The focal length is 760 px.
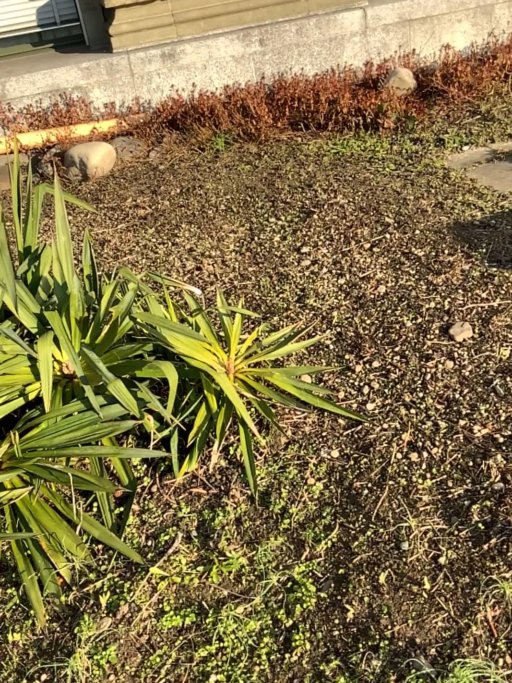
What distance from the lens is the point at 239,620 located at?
1677 mm

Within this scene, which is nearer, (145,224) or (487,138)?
(145,224)

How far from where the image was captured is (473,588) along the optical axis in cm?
162

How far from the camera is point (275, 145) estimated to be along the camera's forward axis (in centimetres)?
487

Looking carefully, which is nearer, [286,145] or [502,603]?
[502,603]

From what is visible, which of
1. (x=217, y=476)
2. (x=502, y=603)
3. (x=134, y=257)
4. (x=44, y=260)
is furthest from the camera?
(x=134, y=257)

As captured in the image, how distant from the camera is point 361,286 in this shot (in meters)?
2.98

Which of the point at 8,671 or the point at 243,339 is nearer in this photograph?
the point at 8,671

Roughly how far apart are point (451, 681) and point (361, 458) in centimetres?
71

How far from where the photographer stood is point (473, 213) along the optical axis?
3466mm

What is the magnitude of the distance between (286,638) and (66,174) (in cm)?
379

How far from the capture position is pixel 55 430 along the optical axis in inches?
81.2

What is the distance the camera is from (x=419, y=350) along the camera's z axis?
8.13 ft

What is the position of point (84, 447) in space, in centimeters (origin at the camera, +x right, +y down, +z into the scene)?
(-47, 29, 210)

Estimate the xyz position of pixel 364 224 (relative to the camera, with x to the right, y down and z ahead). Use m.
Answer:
(0.51, -0.54, 3.54)

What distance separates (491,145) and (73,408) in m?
3.23

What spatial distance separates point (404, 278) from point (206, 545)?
149 centimetres

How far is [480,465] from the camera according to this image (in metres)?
1.94

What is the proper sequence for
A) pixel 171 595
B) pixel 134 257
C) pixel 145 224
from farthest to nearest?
pixel 145 224, pixel 134 257, pixel 171 595

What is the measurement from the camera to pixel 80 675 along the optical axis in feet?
5.32

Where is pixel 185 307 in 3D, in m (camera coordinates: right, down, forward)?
(-0.24, -0.12, 2.66)

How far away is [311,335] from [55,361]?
3.05ft

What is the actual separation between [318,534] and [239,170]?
9.95ft
